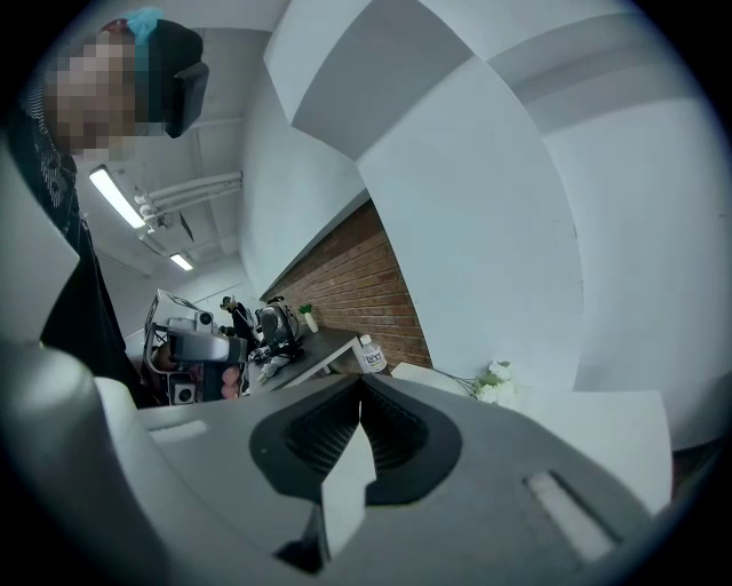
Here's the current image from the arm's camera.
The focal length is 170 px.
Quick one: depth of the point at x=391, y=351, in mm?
960 mm
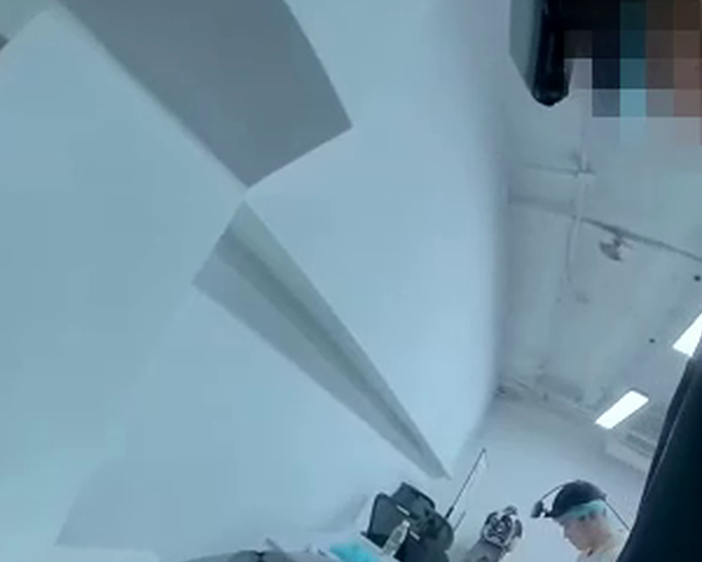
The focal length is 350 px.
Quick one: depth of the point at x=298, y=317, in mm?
826 mm
